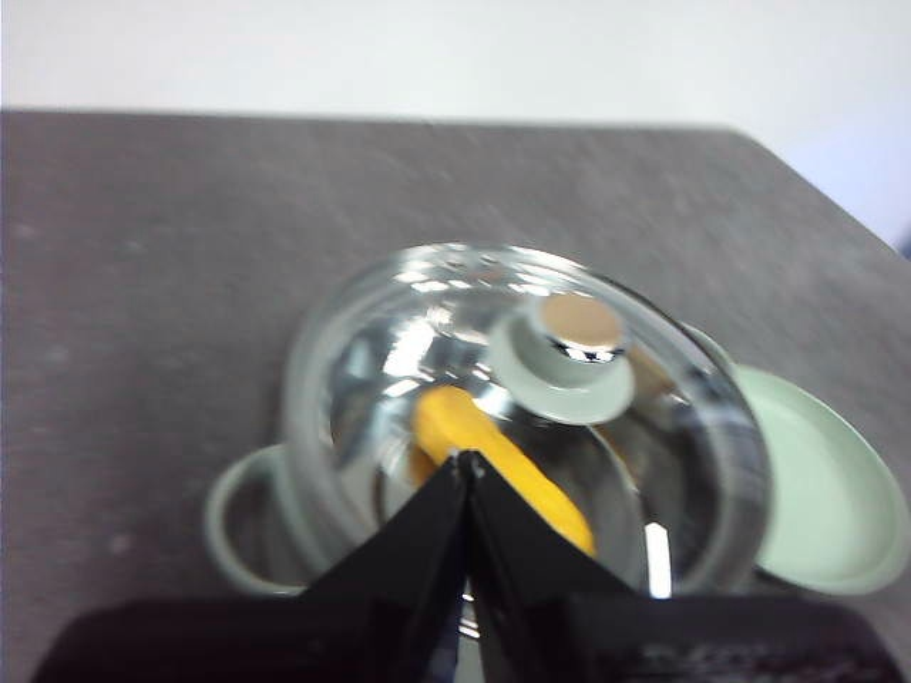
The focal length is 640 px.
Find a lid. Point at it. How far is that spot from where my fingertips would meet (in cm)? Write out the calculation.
Where the fingertips would meet: pixel (465, 472), depth: about 13.3 cm
Lid: pixel (618, 406), depth: about 28.2 cm
Ahead = object depth - fingertip depth = 28.2 - 13.3 = 14.9 cm
Right of the fingertips: about 6.6 cm
Down from the fingertips: about 0.1 cm
Distance = sqrt(ahead^2 + right^2 + down^2) = sqrt(14.9^2 + 6.6^2 + 0.1^2) = 16.3 cm
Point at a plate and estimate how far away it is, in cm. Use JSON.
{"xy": [840, 525], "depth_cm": 48.4}
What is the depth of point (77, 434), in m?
0.396
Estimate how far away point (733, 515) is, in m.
0.315
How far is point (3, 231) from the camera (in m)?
0.503
